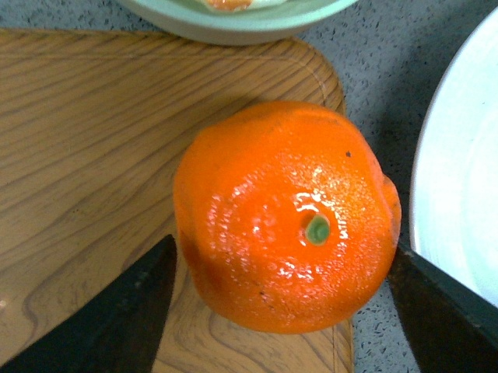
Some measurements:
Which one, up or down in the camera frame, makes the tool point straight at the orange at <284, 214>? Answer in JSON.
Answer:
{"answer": "up"}
